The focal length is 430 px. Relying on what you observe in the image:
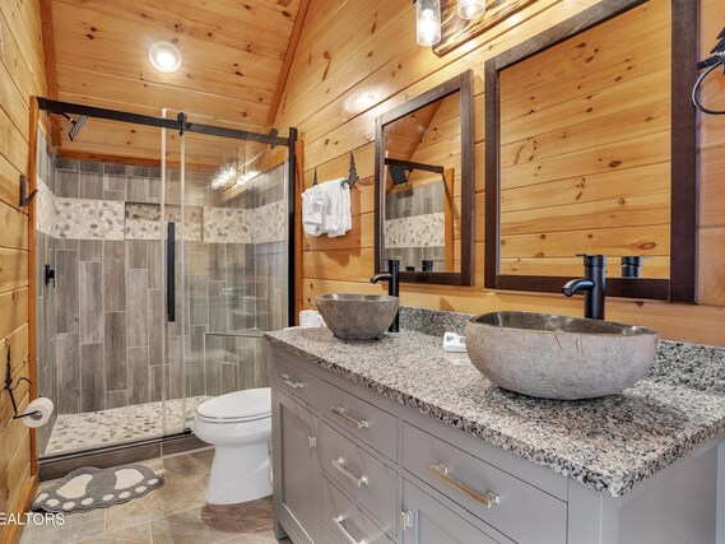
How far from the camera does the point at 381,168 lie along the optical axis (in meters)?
2.05

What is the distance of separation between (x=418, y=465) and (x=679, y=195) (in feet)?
2.86

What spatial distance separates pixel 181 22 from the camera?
260 cm

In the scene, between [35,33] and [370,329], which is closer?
[370,329]

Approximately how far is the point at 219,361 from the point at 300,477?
1.41m

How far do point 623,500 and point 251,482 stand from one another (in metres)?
1.89

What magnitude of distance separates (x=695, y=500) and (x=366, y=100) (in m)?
1.99

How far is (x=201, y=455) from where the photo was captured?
2638mm

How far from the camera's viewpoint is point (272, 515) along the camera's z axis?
2.00 meters

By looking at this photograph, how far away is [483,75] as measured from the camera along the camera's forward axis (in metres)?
1.54

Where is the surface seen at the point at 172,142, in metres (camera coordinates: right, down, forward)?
(-1.21, -0.83, 2.73)

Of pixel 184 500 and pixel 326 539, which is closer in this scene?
pixel 326 539

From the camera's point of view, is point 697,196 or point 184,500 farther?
point 184,500

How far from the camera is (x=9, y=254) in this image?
177cm

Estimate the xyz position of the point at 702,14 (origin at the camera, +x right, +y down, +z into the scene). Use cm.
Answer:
(77, -58, 98)

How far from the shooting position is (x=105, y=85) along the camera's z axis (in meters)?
2.74

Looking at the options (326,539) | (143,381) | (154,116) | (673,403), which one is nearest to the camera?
(673,403)

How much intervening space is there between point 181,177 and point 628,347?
2630 millimetres

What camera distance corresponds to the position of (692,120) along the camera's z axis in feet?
3.26

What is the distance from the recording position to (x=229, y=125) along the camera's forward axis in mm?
2838

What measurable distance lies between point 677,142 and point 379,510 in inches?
45.5

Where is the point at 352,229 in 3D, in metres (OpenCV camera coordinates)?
(-0.06, -0.23, 2.34)

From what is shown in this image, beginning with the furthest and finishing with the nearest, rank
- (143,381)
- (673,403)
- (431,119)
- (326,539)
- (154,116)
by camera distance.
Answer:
(143,381) → (154,116) → (431,119) → (326,539) → (673,403)
